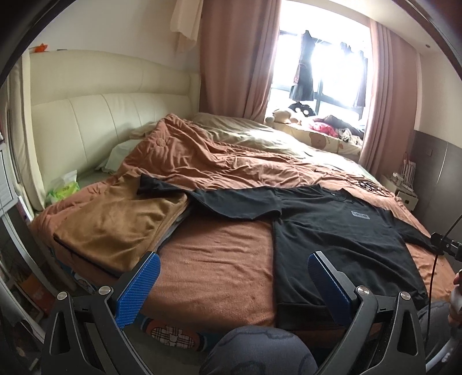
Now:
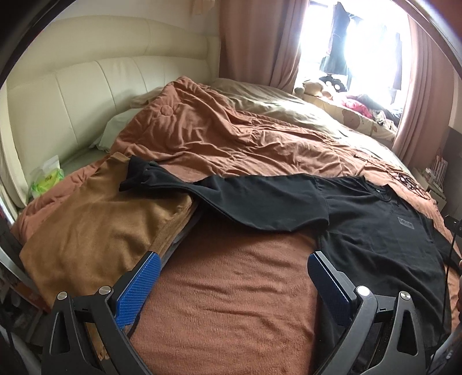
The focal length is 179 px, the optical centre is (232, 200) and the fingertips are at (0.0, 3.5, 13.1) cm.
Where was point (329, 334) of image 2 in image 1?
[282, 274]
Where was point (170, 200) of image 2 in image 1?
[174, 197]
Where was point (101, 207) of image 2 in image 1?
[125, 203]
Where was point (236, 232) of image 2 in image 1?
[215, 220]
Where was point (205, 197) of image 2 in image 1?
[194, 195]
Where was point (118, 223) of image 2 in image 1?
[142, 209]
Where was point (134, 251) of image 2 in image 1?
[155, 219]
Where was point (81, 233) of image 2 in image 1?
[113, 216]
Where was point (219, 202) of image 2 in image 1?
[204, 201]
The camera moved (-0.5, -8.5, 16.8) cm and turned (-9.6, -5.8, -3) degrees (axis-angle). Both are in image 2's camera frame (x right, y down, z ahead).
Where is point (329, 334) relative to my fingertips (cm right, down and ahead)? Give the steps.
Same point in image 1: (282, 274)
Lens distortion: too large to triangulate
Depth ≈ 16.4 cm
Right of the camera ≈ 13.2 cm
Down from the camera ≈ 18.2 cm
From the fingertips = (right, down, depth) − fingertips = (13.2, 18.2, 16.4) − (0.0, 3.5, 13.1) = (13.2, 14.7, 3.3) cm
Is that point where the fingertips would close? no
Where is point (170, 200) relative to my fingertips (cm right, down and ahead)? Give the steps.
Same point in image 1: (174, 197)
Lens distortion: small
Corrected for the turn = (174, 197) rotated by (9.6, 5.8, 3) degrees = (194, 165)
Shift in y = 165 − 200 = -35 px
Pixels from centre = 165 − 200 = -35 px
Depth = (focal length × move down − pixels from centre × move ahead) ÷ shift = (179 × (-8.5) − (-35) × 16.8) ÷ (-35) = (-1521.5 − (-588)) ÷ (-35) = -933.5 ÷ (-35) = 26.7 cm
Right of the camera ≈ -9.5 cm
Down from the camera ≈ 0.0 cm
From the fingertips = (right, down, depth) − fingertips = (-9.5, 0.0, 26.7) − (0.0, 3.5, 13.1) = (-9.5, -3.5, 13.6) cm
Is that point where the fingertips would close? no
